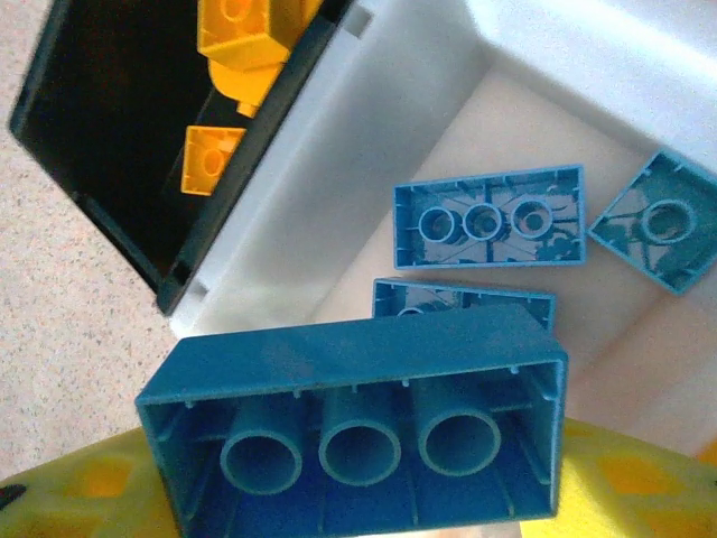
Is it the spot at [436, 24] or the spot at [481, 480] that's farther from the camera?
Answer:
the spot at [436, 24]
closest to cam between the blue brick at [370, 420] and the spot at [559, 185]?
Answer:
the blue brick at [370, 420]
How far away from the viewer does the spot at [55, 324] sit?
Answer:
306 mm
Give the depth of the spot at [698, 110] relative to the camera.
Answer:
94 mm
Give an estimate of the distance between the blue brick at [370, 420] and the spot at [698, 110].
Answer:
96 mm
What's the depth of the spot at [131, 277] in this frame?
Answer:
268 mm
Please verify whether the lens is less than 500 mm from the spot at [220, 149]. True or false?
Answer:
true
